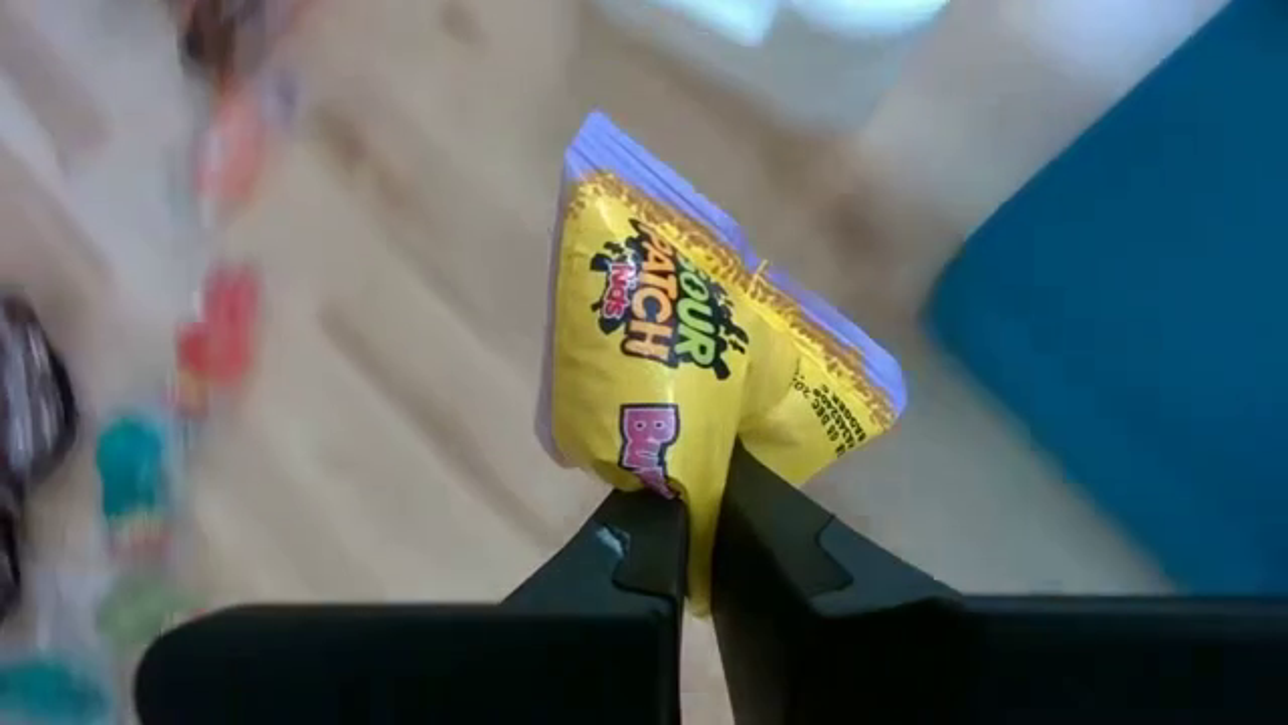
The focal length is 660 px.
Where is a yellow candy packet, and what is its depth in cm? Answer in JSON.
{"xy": [705, 355], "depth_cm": 9.0}
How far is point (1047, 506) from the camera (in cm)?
22.3
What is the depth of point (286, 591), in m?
0.250
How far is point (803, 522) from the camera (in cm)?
7.4
